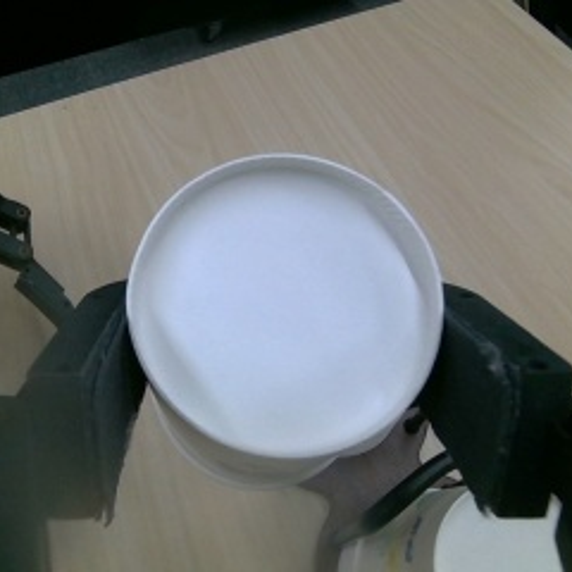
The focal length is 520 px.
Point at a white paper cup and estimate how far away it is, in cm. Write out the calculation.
Location: (287, 294)
Endpoints: (233, 163), (340, 456)
Size in pixels = sqrt((340 - 233)^2 + (456 - 163)^2) = 312 px
True size ≈ 5.2 cm
Depth = focal length * true size / size in pixels = 520 * 5.2 / 312 = 8.7 cm
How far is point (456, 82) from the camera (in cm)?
44.2
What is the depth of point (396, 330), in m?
0.085
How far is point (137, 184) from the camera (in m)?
0.405
